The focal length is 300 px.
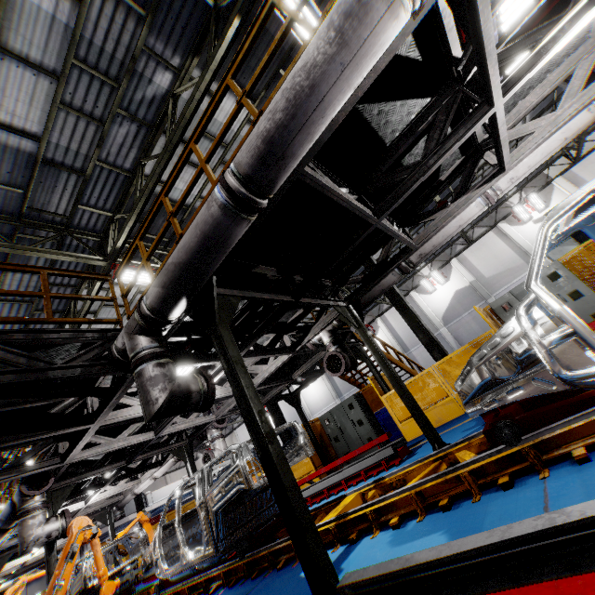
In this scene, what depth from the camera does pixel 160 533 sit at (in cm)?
626

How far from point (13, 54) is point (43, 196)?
3.08 m

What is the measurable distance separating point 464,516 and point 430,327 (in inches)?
934

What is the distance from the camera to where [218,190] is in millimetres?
2898

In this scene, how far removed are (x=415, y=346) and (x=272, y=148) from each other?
2529 centimetres

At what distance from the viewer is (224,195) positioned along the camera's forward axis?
288 centimetres

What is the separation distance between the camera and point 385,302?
81.5 ft

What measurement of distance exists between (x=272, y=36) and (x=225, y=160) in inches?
127

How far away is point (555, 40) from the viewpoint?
3.41 meters

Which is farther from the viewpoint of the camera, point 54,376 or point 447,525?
point 54,376

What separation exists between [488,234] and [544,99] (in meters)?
9.86

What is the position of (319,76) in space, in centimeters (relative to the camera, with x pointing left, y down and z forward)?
(-17, -170, 229)

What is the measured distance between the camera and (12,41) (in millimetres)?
5270

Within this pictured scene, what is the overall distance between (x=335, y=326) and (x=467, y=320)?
19.6 meters

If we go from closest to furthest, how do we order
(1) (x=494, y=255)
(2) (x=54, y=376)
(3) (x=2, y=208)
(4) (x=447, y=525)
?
(4) (x=447, y=525)
(2) (x=54, y=376)
(3) (x=2, y=208)
(1) (x=494, y=255)

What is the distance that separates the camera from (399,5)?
2078mm

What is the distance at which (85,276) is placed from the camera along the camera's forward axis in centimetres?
536

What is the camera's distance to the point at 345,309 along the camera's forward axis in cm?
687

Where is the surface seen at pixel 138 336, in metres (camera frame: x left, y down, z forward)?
(2.07, 0.50, 3.86)

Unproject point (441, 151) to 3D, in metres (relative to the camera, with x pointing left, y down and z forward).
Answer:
(-1.98, -2.02, 4.10)

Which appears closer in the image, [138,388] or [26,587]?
[138,388]

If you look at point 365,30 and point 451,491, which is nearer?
point 365,30

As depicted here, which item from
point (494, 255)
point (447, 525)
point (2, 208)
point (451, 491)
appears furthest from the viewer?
point (494, 255)
